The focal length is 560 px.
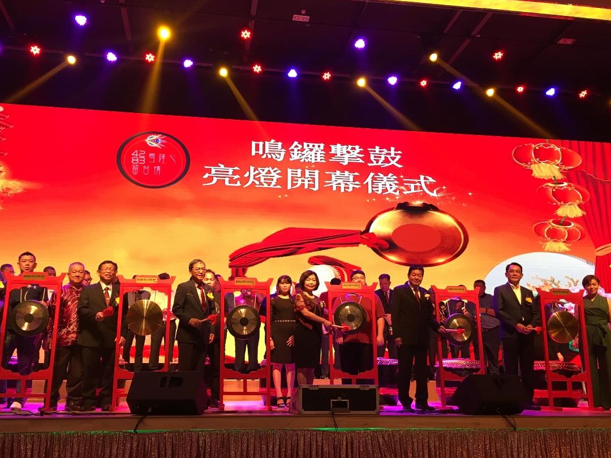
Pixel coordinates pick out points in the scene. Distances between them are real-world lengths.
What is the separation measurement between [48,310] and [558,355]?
16.7 feet

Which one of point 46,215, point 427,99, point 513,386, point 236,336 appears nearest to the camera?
point 513,386

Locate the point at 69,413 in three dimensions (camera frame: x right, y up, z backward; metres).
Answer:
(-1.75, -1.36, -4.11)

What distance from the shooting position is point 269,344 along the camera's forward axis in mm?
4808

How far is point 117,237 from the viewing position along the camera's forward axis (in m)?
6.57

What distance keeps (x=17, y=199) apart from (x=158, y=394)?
4.09 meters

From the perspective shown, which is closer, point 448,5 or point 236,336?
point 448,5

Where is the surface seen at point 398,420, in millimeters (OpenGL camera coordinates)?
(591, -1217, -3579)

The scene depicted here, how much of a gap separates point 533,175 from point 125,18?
18.1 feet

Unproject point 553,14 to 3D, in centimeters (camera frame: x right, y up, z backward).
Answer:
(131, 113, -304)

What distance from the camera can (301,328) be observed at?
16.4 ft

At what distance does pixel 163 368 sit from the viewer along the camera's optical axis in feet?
16.6

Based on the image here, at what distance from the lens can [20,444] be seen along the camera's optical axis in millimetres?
3070

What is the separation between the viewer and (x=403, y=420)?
11.8ft

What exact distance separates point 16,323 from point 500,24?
6.25 m

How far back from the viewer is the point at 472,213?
7.28 m

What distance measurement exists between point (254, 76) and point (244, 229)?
7.09 feet

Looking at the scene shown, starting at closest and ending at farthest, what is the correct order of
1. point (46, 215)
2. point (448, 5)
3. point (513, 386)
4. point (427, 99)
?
point (448, 5) → point (513, 386) → point (46, 215) → point (427, 99)

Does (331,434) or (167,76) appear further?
(167,76)

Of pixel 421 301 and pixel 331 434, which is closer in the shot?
pixel 331 434

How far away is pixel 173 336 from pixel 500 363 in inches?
139

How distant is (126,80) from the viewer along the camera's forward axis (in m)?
7.14

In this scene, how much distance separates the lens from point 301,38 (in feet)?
23.5
